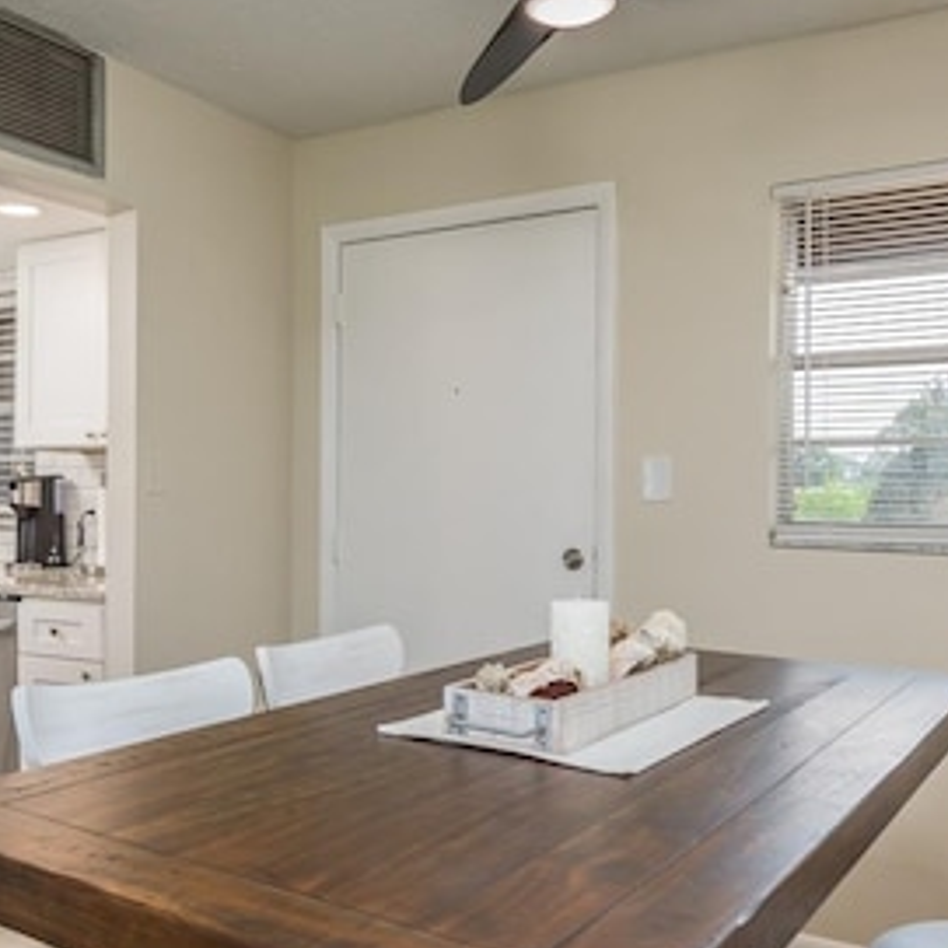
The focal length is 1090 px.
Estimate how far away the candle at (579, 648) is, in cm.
159.5
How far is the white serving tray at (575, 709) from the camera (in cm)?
150.8
